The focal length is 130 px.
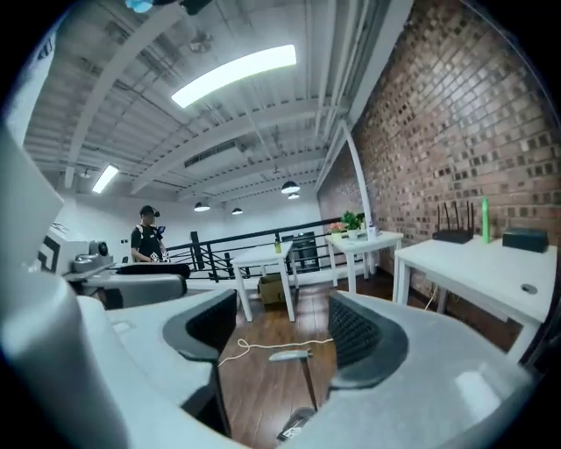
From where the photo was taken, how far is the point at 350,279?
1.036 m

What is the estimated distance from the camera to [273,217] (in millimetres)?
4506

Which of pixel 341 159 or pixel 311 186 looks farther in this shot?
pixel 311 186

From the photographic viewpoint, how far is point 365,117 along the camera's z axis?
1.295 meters

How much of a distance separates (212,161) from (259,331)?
3.084 metres

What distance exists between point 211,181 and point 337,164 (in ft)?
11.974

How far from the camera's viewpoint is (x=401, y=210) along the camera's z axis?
117.7 cm

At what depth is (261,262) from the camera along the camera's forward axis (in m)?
1.241

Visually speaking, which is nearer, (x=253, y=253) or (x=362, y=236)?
(x=362, y=236)

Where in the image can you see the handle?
[291, 355]

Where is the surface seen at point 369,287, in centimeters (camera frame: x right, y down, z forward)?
(115.5, 81.1, 149.3)

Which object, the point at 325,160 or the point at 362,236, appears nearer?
the point at 362,236

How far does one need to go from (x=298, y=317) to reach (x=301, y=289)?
0.601 meters

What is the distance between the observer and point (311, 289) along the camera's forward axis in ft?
5.969

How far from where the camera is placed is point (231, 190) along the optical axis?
4.370m

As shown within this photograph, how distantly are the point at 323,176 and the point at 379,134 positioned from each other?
2945 mm

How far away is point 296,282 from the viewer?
1.939 metres

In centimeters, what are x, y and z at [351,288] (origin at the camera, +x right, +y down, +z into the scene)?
(60.7, 54.2, 102.6)
